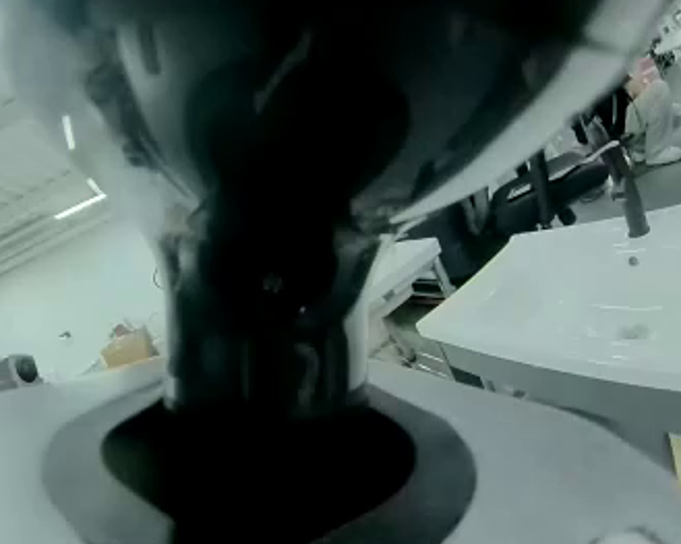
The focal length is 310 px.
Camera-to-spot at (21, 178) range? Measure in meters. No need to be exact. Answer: About 2.2 m.
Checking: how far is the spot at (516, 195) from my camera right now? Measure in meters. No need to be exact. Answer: The spot at (516, 195) sits about 1.2 m away.
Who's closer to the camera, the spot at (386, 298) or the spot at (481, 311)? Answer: The spot at (481, 311) is closer to the camera.
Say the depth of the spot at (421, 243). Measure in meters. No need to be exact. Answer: It's 1.2 m away.
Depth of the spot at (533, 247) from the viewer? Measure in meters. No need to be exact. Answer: Its depth is about 0.7 m.
